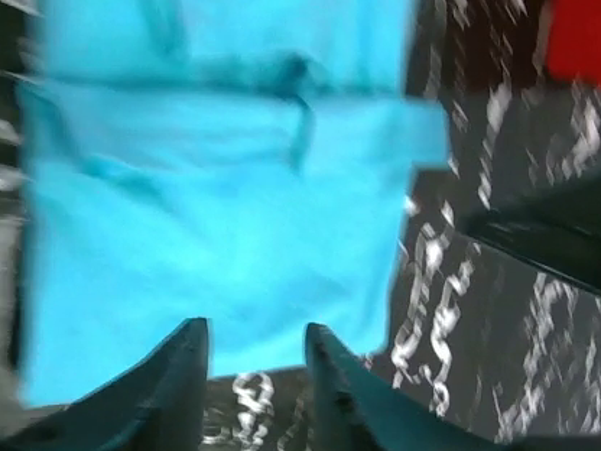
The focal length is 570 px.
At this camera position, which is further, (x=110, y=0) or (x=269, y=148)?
(x=269, y=148)

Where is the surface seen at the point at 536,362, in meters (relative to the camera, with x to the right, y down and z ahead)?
(0.219, 0.127, 0.528)

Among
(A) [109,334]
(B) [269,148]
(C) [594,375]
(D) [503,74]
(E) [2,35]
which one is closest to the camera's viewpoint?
(E) [2,35]

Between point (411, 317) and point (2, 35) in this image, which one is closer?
point (2, 35)

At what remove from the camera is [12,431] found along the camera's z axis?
0.255m

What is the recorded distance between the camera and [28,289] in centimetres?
23.9

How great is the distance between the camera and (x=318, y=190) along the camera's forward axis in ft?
1.034

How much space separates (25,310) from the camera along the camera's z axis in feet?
0.790

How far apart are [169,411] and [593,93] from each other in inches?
18.97

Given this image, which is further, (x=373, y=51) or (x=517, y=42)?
(x=517, y=42)

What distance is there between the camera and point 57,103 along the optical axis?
226mm

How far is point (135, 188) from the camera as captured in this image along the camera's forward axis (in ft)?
0.834

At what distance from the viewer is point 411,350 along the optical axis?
0.416 meters

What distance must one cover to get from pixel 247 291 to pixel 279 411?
100 mm

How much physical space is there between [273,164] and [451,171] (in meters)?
0.154

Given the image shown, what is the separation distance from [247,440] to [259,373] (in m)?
0.046

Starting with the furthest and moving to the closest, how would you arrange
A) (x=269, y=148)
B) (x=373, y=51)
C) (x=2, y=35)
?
(x=373, y=51)
(x=269, y=148)
(x=2, y=35)

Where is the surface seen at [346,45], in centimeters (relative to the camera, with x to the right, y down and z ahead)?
(2.3, -9.3, 30.1)

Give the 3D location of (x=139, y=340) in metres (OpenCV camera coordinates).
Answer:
(-0.080, 0.057, 0.271)

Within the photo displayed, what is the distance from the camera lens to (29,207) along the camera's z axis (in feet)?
0.769

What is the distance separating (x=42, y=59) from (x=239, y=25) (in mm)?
86

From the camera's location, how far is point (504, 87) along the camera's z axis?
1.335 ft

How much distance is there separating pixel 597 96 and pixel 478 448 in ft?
1.570
